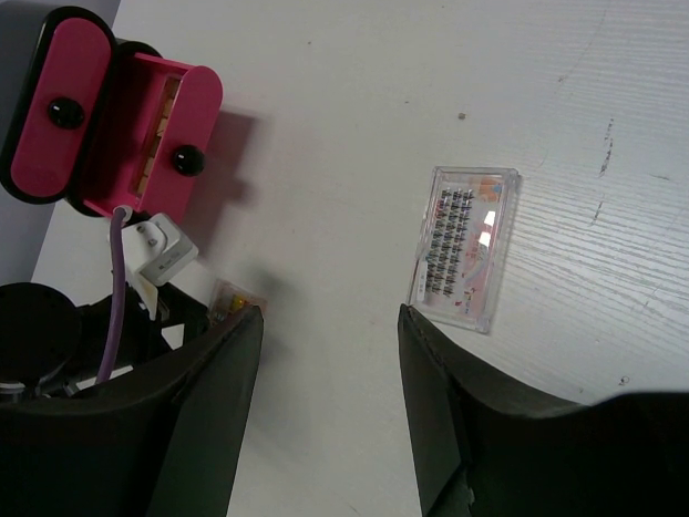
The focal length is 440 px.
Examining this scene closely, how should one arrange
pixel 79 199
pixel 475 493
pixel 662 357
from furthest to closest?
pixel 79 199 → pixel 662 357 → pixel 475 493

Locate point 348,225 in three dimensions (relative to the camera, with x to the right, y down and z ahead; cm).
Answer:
(0.4, -3.0, 39.2)

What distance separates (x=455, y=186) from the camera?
0.338 metres

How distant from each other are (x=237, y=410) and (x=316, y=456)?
0.943 feet

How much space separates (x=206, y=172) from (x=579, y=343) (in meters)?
0.439

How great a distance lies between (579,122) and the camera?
0.293 m

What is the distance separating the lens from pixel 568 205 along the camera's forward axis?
0.946 ft

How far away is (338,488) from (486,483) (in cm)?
33.7

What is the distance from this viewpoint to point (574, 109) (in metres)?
0.296

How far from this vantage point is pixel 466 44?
0.352 metres

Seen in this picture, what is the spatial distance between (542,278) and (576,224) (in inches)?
1.64

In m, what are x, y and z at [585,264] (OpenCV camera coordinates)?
(0.156, 0.004, 0.277)

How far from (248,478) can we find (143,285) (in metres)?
0.222

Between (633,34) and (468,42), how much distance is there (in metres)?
0.116

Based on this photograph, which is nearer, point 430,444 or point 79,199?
point 430,444

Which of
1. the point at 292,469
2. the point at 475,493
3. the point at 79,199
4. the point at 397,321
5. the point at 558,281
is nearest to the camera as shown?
the point at 475,493

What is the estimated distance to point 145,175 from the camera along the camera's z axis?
462 mm

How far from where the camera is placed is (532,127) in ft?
1.021

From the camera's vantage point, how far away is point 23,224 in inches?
31.30

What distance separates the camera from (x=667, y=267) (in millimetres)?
251

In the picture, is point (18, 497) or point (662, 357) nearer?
point (18, 497)

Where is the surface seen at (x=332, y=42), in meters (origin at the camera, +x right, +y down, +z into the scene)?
(-0.012, -0.219, 0.442)

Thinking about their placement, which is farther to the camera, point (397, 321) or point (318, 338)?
point (318, 338)
